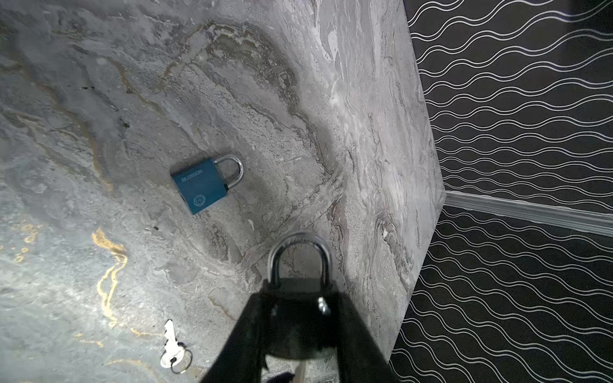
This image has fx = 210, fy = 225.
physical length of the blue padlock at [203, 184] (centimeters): 6.3
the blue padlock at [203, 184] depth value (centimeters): 18.8
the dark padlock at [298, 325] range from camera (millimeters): 82
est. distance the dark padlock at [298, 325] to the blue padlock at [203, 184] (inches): 5.7
